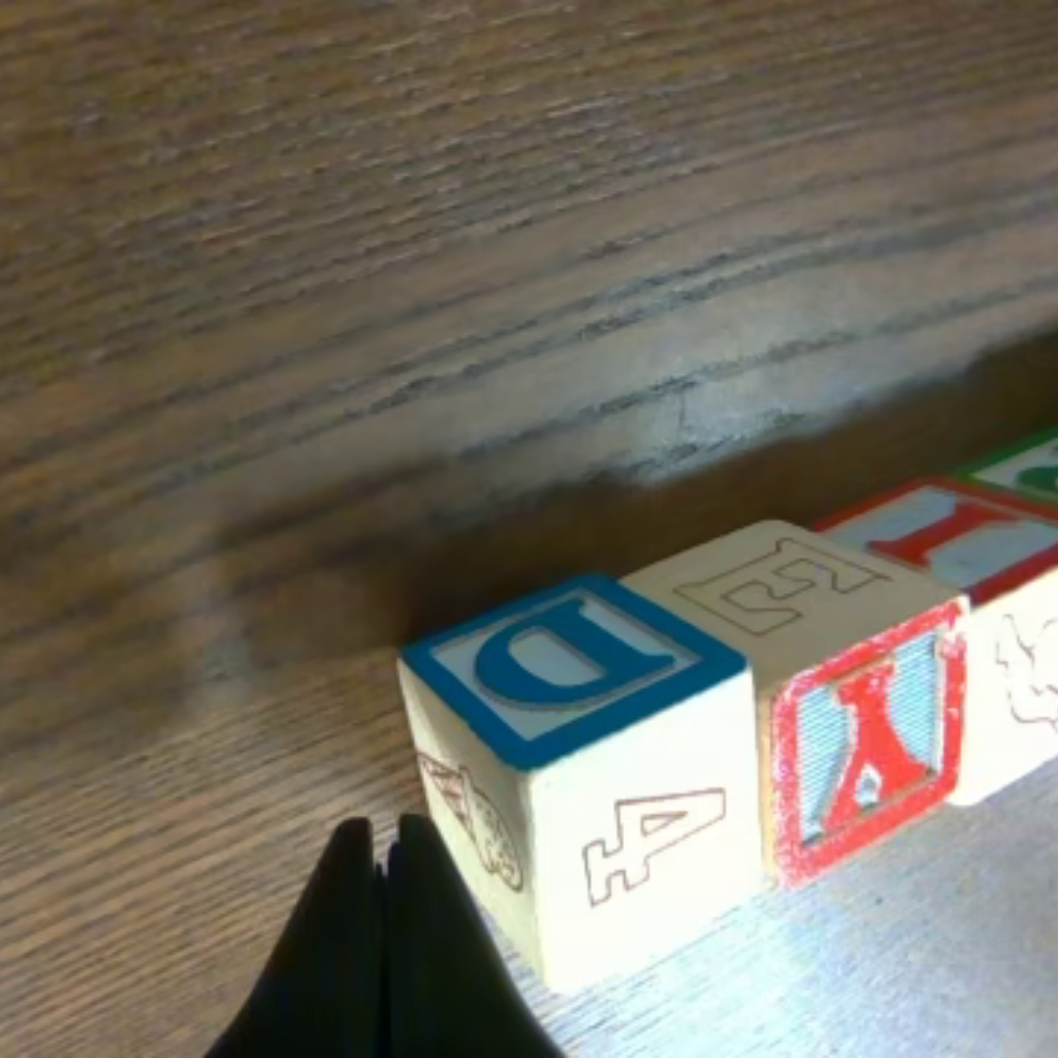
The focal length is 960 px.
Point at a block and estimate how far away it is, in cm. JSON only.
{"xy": [577, 700], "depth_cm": 10.0}
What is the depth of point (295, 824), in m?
0.118
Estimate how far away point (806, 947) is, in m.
0.172
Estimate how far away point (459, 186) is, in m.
0.103
